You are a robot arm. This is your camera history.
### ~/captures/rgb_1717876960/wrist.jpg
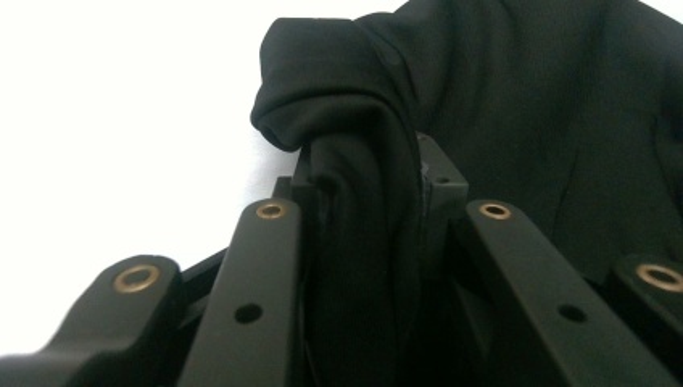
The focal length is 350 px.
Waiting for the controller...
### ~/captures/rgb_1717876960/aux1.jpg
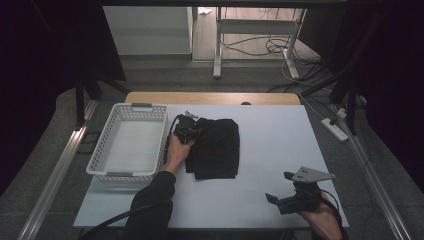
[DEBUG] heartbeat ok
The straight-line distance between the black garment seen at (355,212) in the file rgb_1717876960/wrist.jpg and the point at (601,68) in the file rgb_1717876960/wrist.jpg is 19.1 cm.
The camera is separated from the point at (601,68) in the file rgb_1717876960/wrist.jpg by 19.1 cm.
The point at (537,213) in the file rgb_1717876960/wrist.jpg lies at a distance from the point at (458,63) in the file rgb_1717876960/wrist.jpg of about 8.3 cm.
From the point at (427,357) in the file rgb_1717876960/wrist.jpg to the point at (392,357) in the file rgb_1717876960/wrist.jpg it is 0.9 cm.
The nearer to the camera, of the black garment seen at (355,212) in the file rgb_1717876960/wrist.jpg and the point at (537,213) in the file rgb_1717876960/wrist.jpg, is the black garment seen at (355,212) in the file rgb_1717876960/wrist.jpg.
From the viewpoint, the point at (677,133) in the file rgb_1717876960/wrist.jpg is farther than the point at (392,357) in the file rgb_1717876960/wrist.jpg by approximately 10.3 cm.
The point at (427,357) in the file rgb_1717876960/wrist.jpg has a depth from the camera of 8.6 cm.
